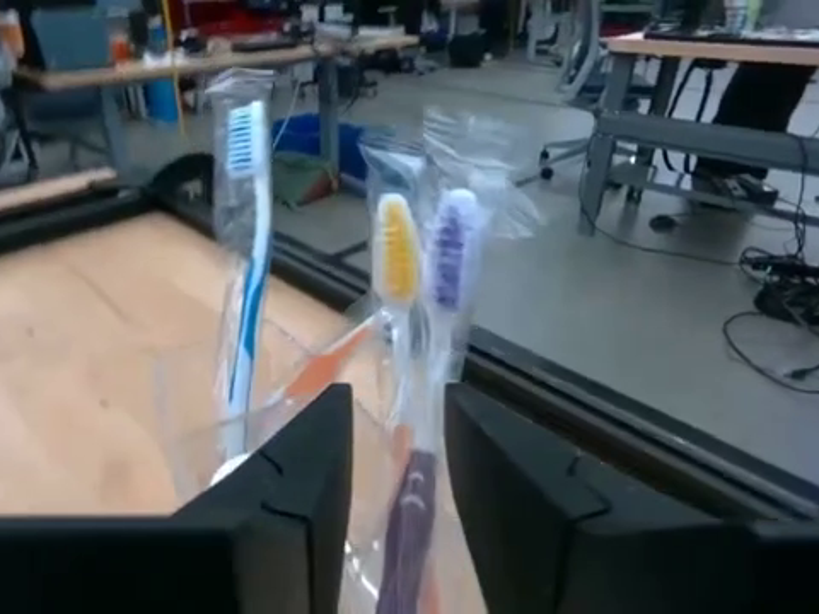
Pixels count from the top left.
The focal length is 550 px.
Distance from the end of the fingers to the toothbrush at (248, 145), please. 158 millimeters
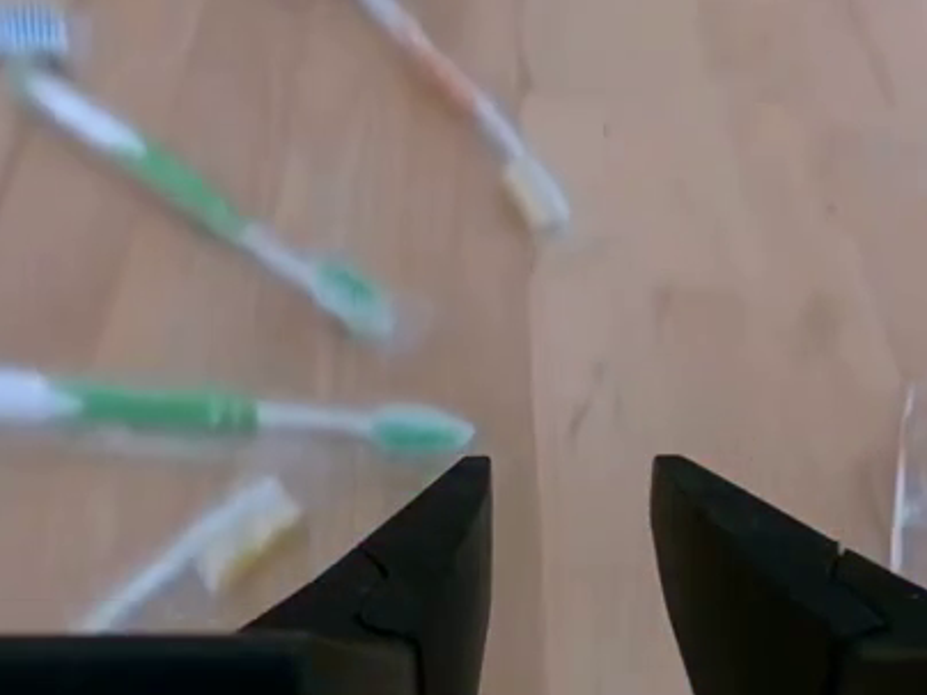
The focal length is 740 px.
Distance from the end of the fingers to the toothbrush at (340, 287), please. 159 millimeters
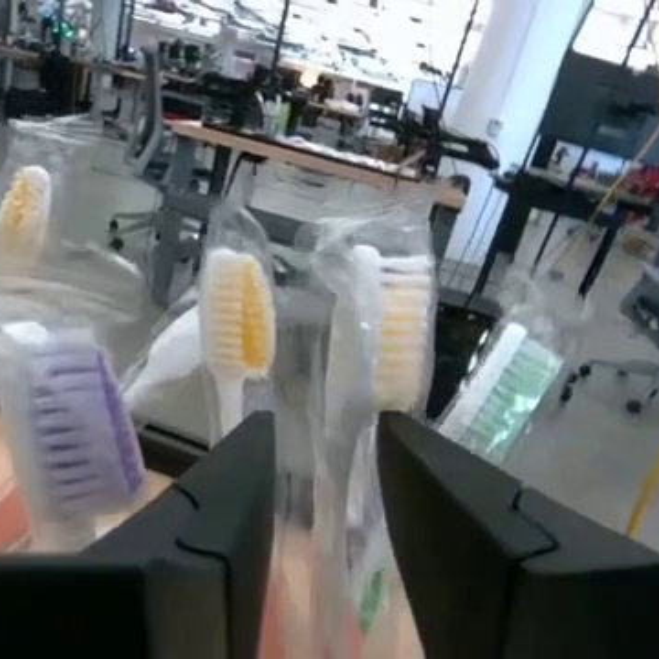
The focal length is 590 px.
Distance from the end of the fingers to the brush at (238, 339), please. 32 millimeters
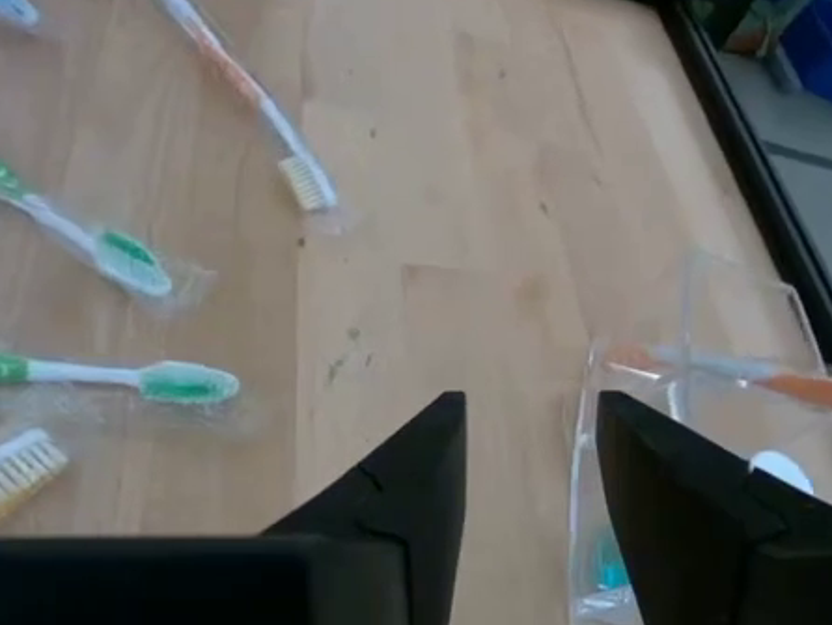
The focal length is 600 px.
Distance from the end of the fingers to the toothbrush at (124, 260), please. 182 millimeters
